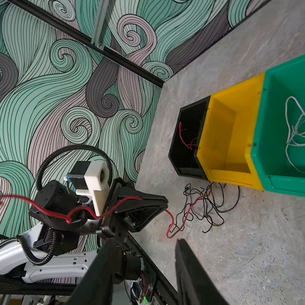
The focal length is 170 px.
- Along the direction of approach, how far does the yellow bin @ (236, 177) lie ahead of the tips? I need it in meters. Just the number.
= 0.200
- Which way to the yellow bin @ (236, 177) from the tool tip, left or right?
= right
